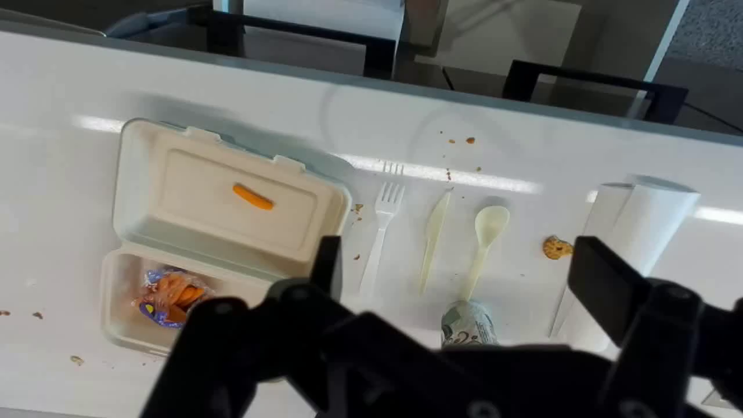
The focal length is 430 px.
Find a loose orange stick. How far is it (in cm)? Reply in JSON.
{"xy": [253, 198], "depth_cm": 46.0}
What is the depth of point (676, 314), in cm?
10.2
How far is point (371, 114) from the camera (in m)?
0.417
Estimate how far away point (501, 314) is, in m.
0.547
